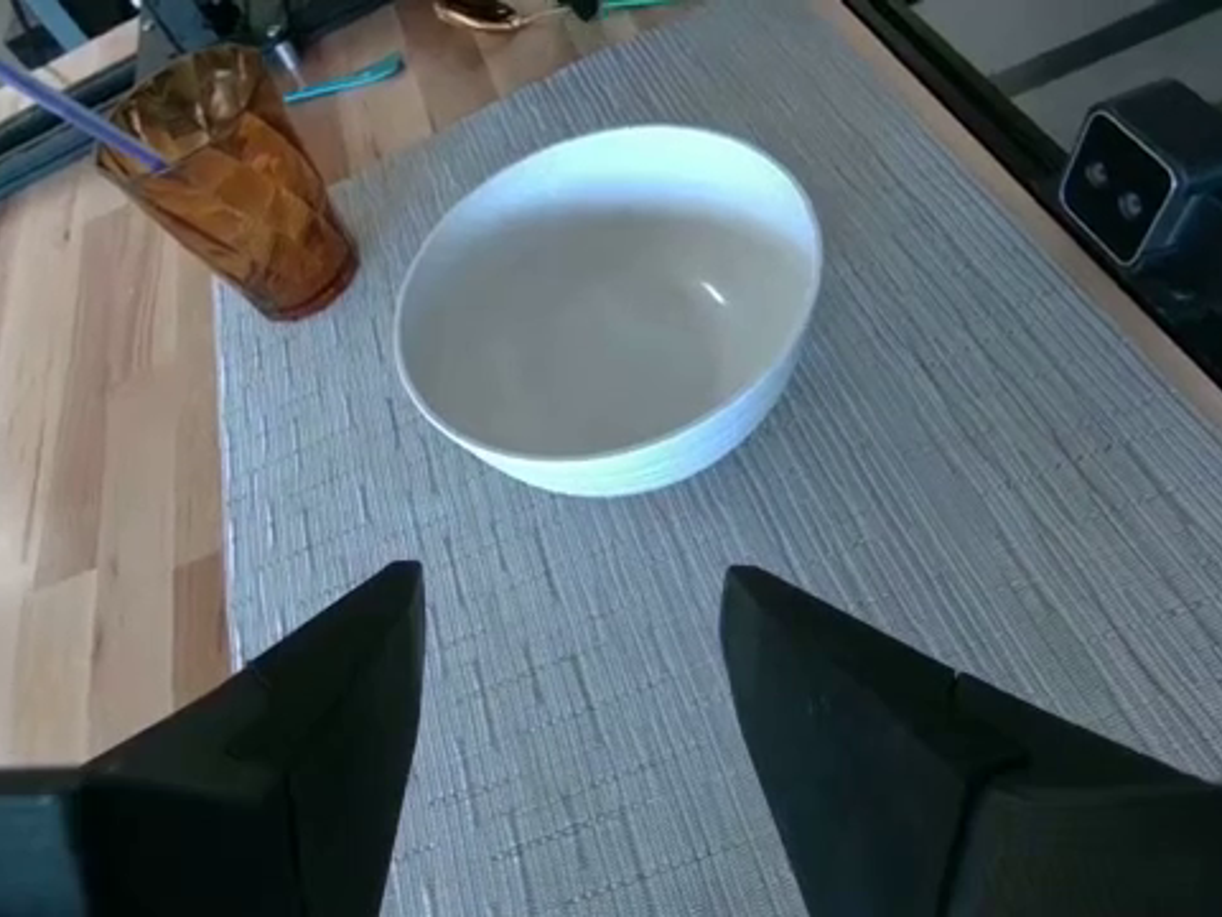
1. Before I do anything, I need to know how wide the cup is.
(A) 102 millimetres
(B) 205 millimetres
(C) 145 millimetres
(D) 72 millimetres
D
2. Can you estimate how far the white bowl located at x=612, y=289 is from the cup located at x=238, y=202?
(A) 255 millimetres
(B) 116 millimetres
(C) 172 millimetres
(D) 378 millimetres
C
